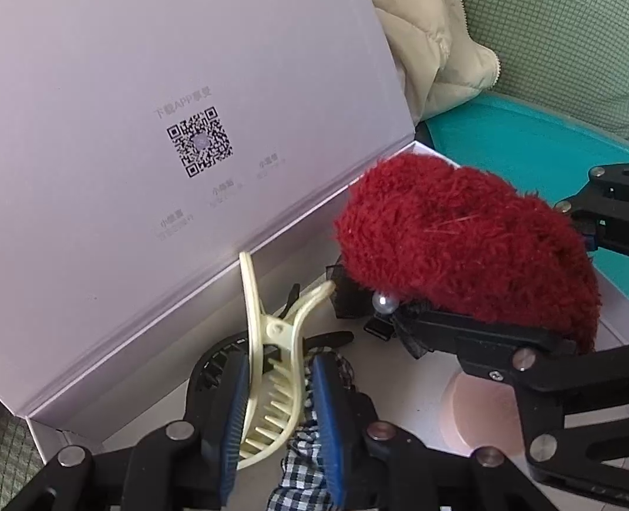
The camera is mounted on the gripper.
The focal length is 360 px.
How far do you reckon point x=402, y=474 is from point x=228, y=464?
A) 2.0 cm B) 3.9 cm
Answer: B)
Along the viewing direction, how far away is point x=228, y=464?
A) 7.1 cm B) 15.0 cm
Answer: A)
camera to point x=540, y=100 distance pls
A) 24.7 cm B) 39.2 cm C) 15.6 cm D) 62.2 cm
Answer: B)
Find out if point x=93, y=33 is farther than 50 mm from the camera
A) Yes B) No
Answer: A)
